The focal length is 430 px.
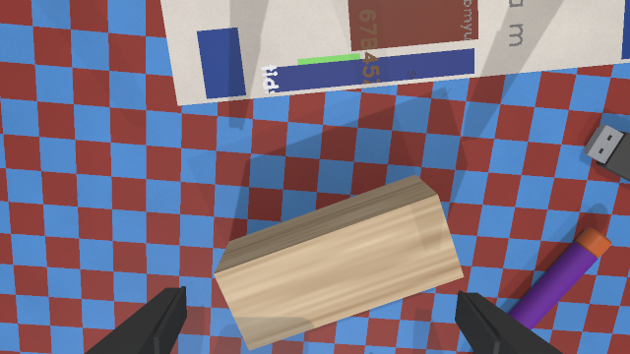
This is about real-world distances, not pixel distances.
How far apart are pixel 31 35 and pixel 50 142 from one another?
4.3 cm

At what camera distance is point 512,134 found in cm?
18.5

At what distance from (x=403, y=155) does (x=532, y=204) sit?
6.3cm

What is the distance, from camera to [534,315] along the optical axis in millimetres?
192

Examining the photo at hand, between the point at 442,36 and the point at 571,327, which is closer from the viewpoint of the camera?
the point at 442,36

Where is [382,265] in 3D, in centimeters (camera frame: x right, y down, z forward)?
(2.5, 3.3, 16.2)

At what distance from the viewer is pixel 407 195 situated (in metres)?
0.17

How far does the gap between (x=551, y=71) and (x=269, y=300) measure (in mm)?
148

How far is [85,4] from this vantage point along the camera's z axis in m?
0.17

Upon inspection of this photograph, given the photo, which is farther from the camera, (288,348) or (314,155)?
(288,348)

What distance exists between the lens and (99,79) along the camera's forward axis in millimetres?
176

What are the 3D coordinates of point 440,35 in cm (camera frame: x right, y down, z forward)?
(5.1, -5.7, 17.5)

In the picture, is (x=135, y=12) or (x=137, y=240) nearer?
(x=135, y=12)

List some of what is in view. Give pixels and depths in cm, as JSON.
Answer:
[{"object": "block", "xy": [338, 262], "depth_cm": 16.1}, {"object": "marker", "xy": [560, 277], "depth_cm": 18.9}]

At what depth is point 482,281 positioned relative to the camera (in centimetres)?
20.0

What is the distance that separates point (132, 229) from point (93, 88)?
62mm

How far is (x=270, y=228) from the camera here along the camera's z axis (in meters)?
0.19

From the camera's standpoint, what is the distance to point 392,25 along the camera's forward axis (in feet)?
0.57
